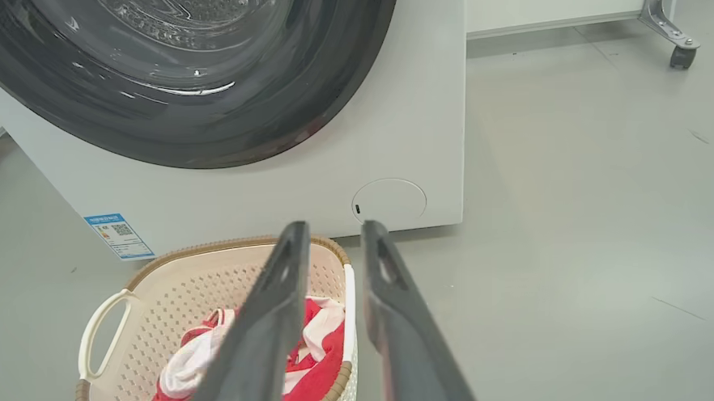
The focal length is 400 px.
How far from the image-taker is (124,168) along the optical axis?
0.544 metres

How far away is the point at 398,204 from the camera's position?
59.2cm

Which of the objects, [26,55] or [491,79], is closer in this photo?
[26,55]

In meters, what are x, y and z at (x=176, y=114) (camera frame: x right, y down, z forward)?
(-0.216, -0.103, 0.479)

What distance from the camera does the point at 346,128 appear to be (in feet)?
1.667

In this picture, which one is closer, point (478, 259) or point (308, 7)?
point (308, 7)

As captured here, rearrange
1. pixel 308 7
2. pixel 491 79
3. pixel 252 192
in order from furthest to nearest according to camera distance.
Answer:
pixel 491 79 > pixel 252 192 > pixel 308 7

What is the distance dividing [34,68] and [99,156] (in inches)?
4.93

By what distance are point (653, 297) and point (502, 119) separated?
481mm

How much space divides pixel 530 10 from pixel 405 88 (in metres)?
0.737

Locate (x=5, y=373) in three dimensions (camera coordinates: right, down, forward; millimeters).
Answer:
(-573, 280, 607)

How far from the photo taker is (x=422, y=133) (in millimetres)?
517

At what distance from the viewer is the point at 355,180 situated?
22.11 inches

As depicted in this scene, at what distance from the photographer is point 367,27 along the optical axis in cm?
40.8

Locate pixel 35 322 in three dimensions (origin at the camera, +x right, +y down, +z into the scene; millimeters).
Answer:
(-576, 217, 681)

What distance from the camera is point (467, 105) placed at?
0.935 meters

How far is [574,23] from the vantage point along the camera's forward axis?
40.78 inches

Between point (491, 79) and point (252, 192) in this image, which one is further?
point (491, 79)

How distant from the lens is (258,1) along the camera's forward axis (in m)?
0.437

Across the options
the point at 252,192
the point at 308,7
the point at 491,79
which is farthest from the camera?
the point at 491,79

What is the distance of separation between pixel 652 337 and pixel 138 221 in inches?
27.80

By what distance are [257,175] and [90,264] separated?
0.475 m

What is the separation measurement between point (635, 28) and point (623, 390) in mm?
1044
